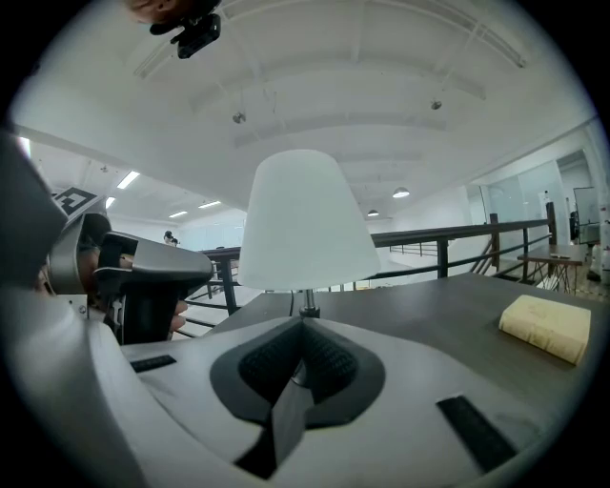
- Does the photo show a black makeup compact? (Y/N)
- N.
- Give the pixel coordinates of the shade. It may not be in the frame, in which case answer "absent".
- (305, 222)
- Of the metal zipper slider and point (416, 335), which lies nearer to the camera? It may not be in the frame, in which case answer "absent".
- absent
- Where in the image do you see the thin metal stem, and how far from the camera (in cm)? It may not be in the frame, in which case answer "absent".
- (309, 301), 22 centimeters
